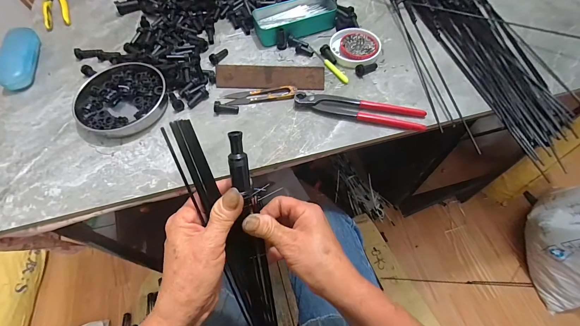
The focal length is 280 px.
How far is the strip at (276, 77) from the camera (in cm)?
46.3
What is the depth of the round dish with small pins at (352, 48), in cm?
50.1
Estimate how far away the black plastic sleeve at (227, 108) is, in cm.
44.1
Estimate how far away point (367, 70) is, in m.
0.465
